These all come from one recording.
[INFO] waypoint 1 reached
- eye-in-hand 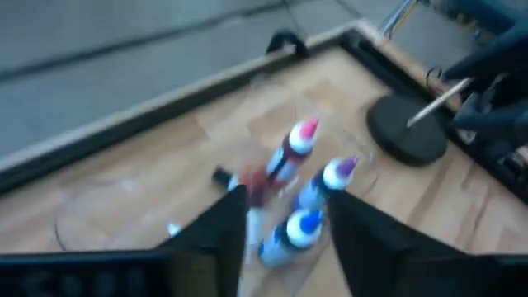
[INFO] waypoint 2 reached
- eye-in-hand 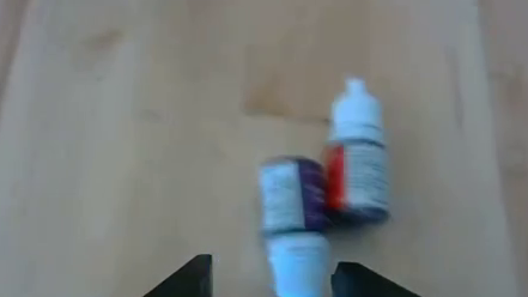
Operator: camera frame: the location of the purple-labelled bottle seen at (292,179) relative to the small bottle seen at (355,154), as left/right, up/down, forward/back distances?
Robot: 1.9 cm to the left; 0.8 cm down; 0.1 cm back.
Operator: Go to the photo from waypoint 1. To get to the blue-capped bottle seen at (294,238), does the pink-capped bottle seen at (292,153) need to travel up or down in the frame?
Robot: Down.
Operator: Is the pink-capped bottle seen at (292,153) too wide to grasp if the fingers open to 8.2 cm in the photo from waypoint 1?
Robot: No.
